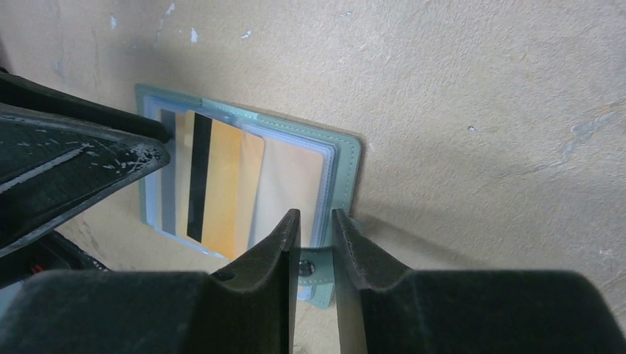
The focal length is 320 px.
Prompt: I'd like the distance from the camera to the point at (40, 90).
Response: roughly 165 mm

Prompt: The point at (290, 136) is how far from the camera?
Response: roughly 165 mm

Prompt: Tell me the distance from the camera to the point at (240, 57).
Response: roughly 168 mm

